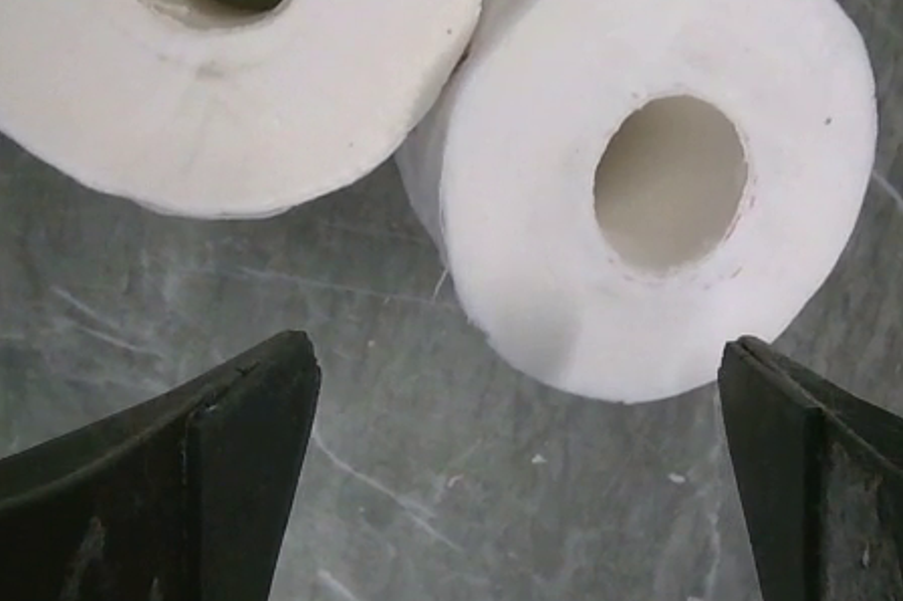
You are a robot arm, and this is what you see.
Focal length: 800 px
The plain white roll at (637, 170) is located 0.061 meters from the end effector's fingertips.
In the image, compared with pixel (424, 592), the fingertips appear higher.
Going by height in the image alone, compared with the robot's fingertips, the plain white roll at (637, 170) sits higher.
